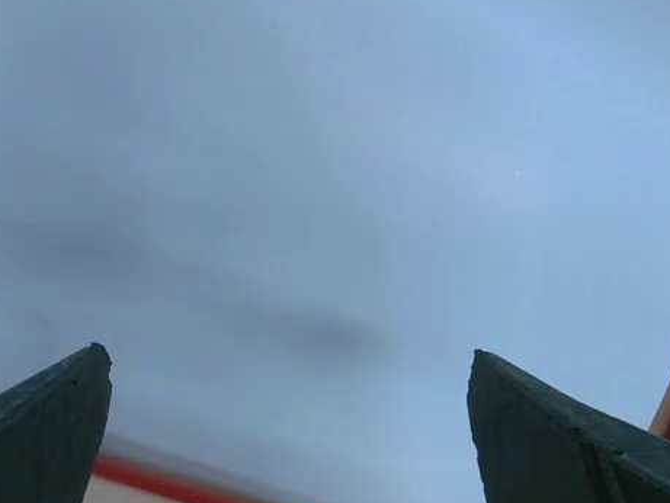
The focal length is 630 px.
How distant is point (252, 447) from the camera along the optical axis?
19.9cm

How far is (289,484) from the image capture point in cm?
20.3

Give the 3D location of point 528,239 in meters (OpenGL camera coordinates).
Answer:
(0.062, 0.004, -0.209)

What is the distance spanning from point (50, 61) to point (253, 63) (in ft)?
0.19

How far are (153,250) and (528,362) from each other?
0.13 meters

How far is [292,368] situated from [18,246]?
91 mm

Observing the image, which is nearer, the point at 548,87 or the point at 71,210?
the point at 71,210

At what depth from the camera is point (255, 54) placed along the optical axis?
187 mm

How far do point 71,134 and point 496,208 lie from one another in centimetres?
13.2

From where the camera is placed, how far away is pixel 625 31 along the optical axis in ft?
0.68

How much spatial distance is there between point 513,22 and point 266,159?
0.09 metres

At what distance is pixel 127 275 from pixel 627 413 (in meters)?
0.17

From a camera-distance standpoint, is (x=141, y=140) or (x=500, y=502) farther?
(x=141, y=140)

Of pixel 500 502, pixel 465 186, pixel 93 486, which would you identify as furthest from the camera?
pixel 465 186

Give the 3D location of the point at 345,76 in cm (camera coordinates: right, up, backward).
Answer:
(0.3, 5.2, -19.3)

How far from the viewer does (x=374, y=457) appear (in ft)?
0.68

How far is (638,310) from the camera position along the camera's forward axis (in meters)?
0.22

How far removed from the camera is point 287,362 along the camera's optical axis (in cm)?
19.9

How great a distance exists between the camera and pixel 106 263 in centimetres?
18.5

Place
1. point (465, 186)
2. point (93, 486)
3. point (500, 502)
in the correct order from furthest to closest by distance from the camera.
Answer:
point (465, 186), point (93, 486), point (500, 502)

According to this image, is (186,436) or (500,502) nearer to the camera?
(500,502)

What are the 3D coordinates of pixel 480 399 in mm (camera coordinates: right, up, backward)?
(32, -33, -140)

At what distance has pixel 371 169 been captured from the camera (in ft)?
0.65
